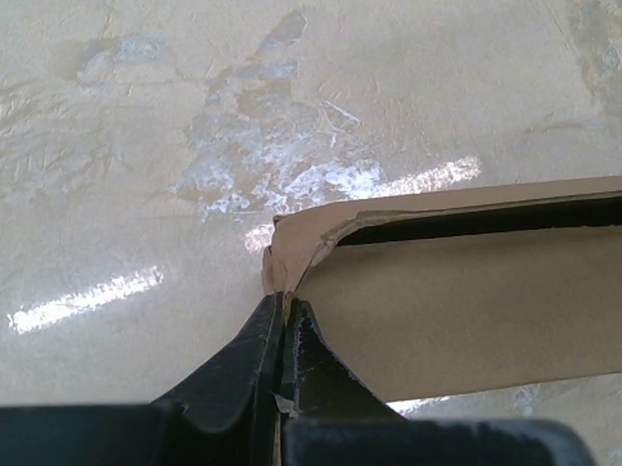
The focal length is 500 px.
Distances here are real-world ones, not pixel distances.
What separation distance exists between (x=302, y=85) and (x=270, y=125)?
2.7 cm

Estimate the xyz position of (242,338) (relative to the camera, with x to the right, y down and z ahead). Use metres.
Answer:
(-0.015, 0.023, 0.111)

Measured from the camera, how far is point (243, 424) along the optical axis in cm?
6.5

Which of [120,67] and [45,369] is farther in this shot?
[120,67]

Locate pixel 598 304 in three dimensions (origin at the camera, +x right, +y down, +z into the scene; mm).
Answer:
(94, 24, 163)

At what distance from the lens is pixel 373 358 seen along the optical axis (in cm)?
15.2

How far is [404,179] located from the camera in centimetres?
25.5

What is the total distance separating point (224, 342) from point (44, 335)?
0.084 meters

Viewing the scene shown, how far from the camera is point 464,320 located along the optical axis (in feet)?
0.512

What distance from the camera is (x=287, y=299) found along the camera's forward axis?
148 millimetres

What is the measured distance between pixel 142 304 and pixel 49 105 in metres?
0.110

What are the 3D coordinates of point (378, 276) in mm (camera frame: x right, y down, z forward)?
(20, 13, 152)

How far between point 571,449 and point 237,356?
7.5 cm

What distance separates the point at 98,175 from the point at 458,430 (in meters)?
0.244

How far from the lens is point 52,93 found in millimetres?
248

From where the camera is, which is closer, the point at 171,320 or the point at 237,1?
the point at 171,320

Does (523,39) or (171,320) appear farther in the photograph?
(523,39)

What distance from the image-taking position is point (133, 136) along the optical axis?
0.815 ft

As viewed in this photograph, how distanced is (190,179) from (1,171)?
0.091 m

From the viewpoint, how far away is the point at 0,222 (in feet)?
0.784

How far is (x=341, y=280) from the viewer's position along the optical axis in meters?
0.152
